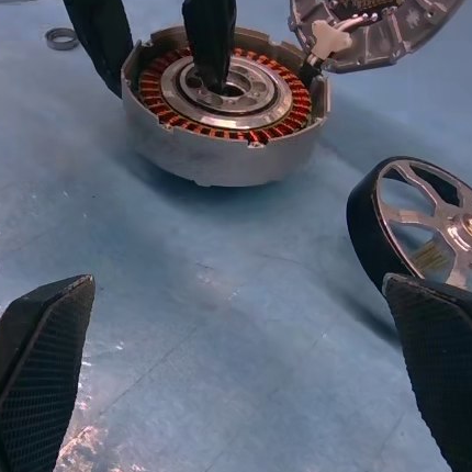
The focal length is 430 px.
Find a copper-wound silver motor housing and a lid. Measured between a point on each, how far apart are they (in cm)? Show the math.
Copper-wound silver motor housing: pixel (212, 161), depth: about 18.5 cm
Lid: pixel (356, 20), depth: about 19.3 cm
Difference across the image: about 9.3 cm
Depth difference = 19.3 - 18.5 = 0.8 cm
Total distance = sqrt(difference across the image^2 + depth difference^2) = sqrt(9.3^2 + 0.8^2) = 9.3 cm
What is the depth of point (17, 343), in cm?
6.9
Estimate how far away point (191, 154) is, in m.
0.184
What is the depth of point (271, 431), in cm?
14.6
